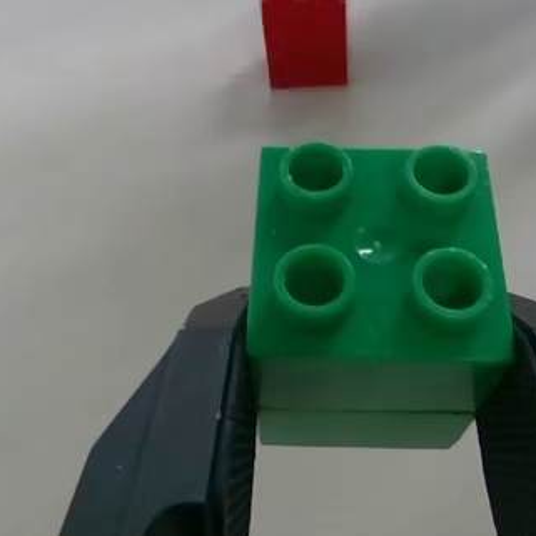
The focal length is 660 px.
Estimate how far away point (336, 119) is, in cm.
27.1
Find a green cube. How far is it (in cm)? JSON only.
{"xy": [381, 273], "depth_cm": 8.5}
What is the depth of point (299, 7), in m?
0.253
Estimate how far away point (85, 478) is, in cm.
6.4
